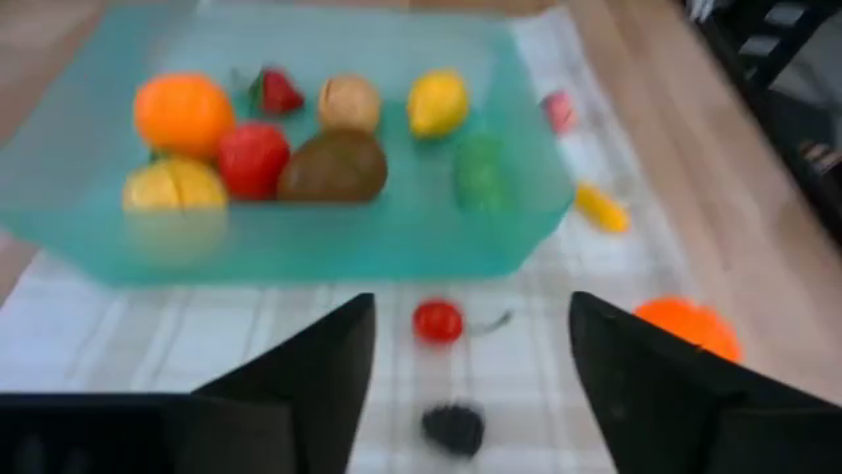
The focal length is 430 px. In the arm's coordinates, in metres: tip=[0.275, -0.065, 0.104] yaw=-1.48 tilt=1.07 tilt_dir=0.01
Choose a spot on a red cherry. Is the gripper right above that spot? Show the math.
Red cherry: pixel (437, 320)
Going straight down, the gripper lands at: (415, 441)
Offset right in the picture: about 0.008 m
Offset up in the picture: about 0.051 m
Picture right, in the arm's axes = (cos(yaw), sin(yaw)) = (cos(-1.48), sin(-1.48)) = (0.091, -0.996)
Picture up, in the arm's axes = (-sin(yaw), cos(yaw)) = (0.996, 0.091)
Move = offset right * picture right + offset up * picture up = 0.008 * (0.091, -0.996) + 0.051 * (0.996, 0.091) = (0.052, -0.003) m
Target = tip + move = (0.275, -0.065) + (0.052, -0.003) = (0.327, -0.068) m
Distance to move = sqrt(0.052^2 + (-0.003)^2) = 0.052 m
Lined up (within 0.02 m)? 0.052 >= 0.02, so no
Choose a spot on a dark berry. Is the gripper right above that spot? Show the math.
Dark berry: pixel (454, 424)
Going straight down, the gripper lands at: (415, 441)
Offset right in the picture: about 0.015 m
Offset up in the picture: about 0.003 m
Picture right, in the arm's axes = (cos(yaw), sin(yaw)) = (cos(-1.48), sin(-1.48)) = (0.091, -0.996)
Picture up, in the arm's axes = (-sin(yaw), cos(yaw)) = (0.996, 0.091)
Move = offset right * picture right + offset up * picture up = 0.015 * (0.091, -0.996) + 0.003 * (0.996, 0.091) = (0.004, -0.015) m
Target = tip + move = (0.275, -0.065) + (0.004, -0.015) = (0.279, -0.080) m
Distance to move = sqrt(0.004^2 + (-0.015)^2) = 0.016 m
Lined up (within 0.02 m)? 0.016 < 0.02, so yes
